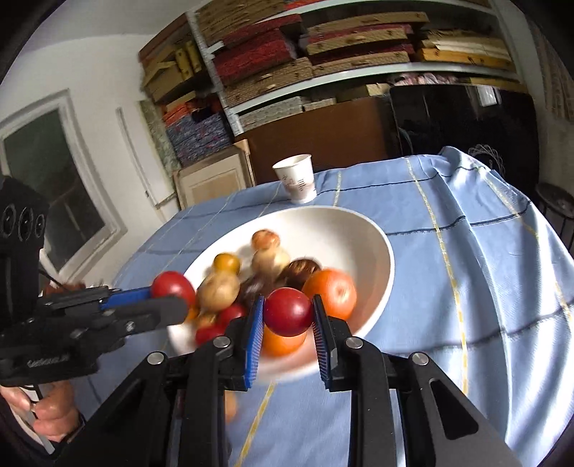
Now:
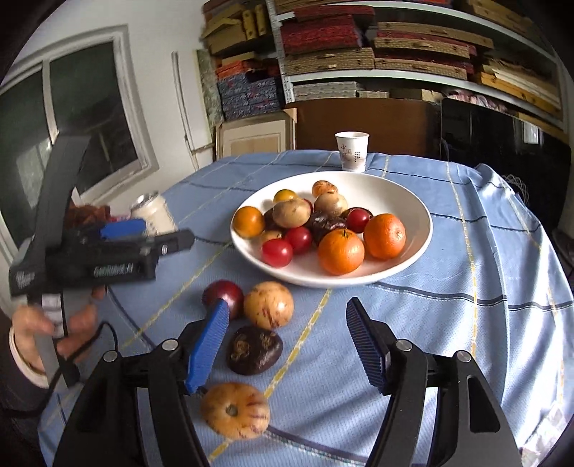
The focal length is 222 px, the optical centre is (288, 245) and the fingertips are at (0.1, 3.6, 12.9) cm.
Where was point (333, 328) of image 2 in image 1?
[284, 419]
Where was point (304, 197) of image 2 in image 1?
[242, 256]
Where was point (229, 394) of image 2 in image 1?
out of view
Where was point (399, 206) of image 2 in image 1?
[353, 237]
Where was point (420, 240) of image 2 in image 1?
[383, 279]
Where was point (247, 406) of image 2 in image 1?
out of view
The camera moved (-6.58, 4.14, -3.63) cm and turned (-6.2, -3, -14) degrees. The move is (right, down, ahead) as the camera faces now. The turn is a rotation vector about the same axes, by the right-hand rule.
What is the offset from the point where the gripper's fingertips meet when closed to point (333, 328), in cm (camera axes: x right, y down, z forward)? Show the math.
In image 1: (284, 419)
Lens distortion: too large to triangulate
Depth by eye ≈ 18.1 cm
Right of the camera ≈ 3.9 cm
Down from the camera ≈ 7.2 cm
From the fingertips = (right, down, depth) − fingertips = (3.9, 7.2, 18.1) − (0.1, 3.6, 12.9) = (3.8, 3.6, 5.2) cm
Between the fingers? no
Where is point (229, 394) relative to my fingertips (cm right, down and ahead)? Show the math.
In image 1: out of view, so can't triangulate
Depth by eye ≈ 11.7 cm
Right of the camera ≈ -3.9 cm
Down from the camera ≈ 9.8 cm
From the fingertips = (right, down, depth) − fingertips = (-3.9, 9.8, 11.7) − (0.1, 3.6, 12.9) = (-4.0, 6.2, -1.2) cm
Between the fingers? no
